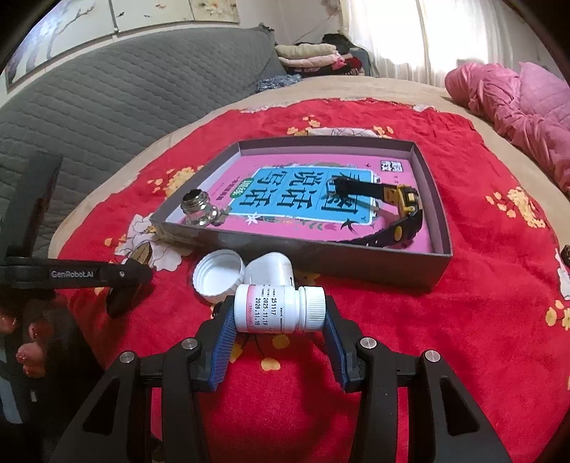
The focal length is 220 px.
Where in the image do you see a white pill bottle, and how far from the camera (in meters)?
(280,308), 0.103 meters

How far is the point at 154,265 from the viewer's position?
0.228 meters

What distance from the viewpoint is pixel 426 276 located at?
13.6cm

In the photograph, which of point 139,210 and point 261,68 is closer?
point 139,210

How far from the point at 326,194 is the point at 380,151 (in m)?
0.135

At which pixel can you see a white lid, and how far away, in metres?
[219, 276], 0.195 metres

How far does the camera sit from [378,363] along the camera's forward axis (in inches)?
2.41

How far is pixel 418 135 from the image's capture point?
1.109 ft

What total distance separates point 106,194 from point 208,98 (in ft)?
2.523

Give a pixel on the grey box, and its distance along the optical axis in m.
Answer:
(420, 274), 0.137 m

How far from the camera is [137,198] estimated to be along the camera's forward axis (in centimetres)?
35.3

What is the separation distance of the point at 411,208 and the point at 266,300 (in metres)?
0.129

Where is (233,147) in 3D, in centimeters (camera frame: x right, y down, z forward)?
(-8.5, -17.2, 36.0)

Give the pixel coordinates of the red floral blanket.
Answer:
(463, 338)

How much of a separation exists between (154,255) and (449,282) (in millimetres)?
306

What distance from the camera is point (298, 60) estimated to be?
4.495 ft

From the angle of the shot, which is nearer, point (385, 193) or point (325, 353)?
point (325, 353)

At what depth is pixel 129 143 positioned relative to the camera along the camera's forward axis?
611mm

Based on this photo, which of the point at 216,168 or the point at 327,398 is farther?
the point at 216,168

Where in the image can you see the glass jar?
(200,210)

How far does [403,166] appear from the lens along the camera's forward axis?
260 millimetres

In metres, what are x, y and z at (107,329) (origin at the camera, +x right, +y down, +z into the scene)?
(-0.183, 0.090, 0.164)

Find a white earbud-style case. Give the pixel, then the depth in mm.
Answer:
(273, 267), 159 mm
